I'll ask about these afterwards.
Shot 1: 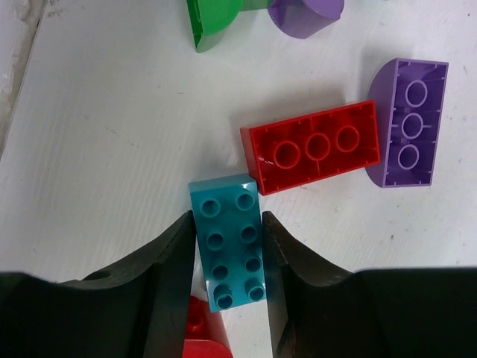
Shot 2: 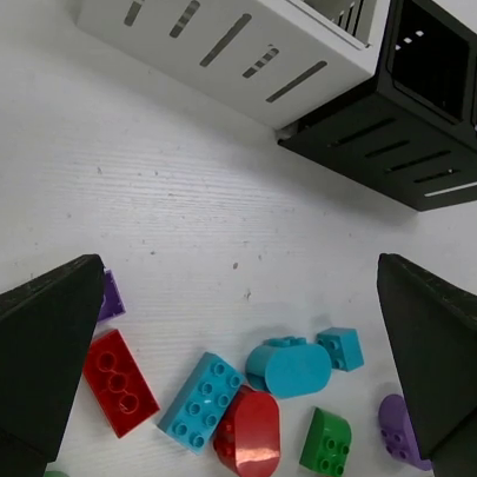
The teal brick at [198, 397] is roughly 3.6 centimeters across.
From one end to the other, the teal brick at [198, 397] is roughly 6.2 centimeters.
